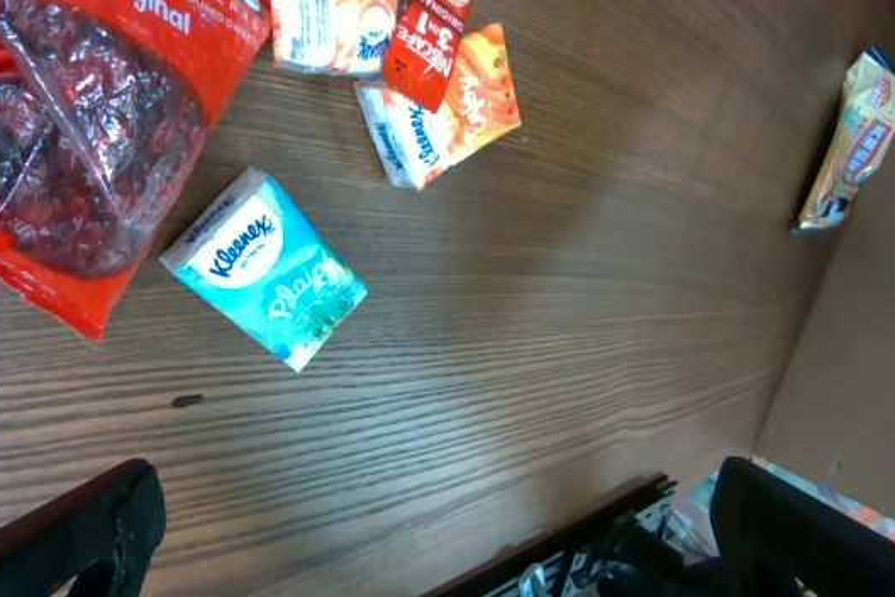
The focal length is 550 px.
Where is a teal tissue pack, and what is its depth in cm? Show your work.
Pixel: (251, 256)
Endpoints: (206, 210), (330, 333)
Size in pixels = √((330 − 206)² + (333 − 210)²) = 175 px
Actual size ≈ 7.2 cm
Depth = focal length × actual size / size in pixels = 550 × 7.2 / 175 = 22.6 cm
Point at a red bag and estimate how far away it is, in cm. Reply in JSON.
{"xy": [66, 82], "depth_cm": 13.7}
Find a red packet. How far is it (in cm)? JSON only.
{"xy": [421, 60], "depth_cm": 22.6}
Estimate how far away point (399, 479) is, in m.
0.360
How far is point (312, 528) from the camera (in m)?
0.323
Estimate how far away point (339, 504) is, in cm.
33.1
